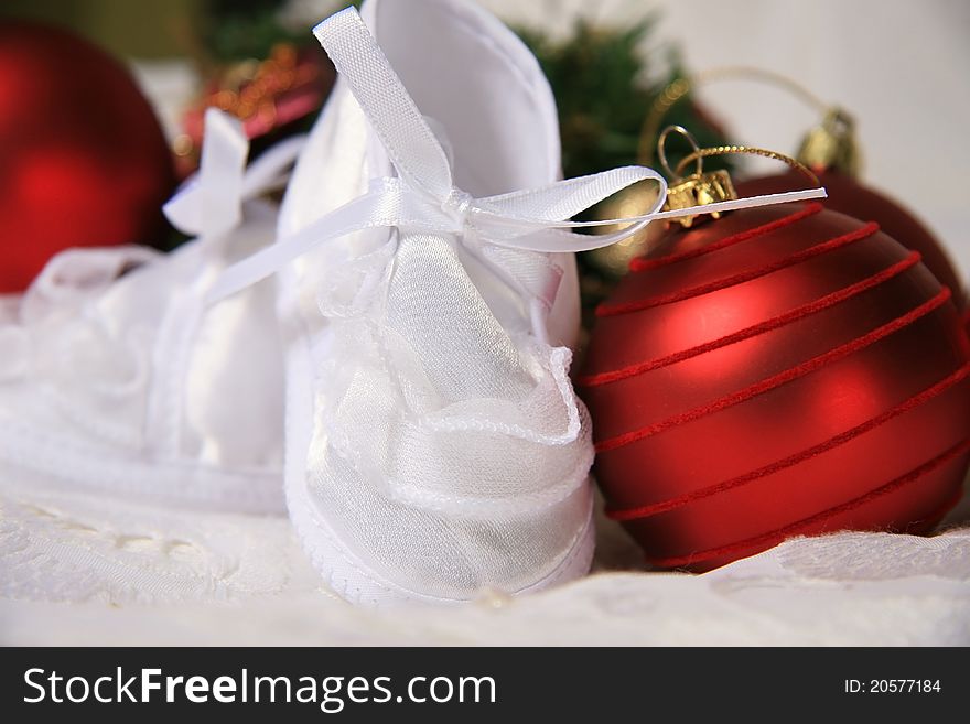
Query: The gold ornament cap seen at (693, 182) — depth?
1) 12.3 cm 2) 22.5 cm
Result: 2
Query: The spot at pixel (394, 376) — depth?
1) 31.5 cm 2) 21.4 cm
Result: 2
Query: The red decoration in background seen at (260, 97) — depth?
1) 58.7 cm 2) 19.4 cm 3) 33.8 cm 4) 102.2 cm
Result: 3
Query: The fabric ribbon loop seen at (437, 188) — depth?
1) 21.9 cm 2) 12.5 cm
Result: 1
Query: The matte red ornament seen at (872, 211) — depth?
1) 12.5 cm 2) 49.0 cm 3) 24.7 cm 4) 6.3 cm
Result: 3
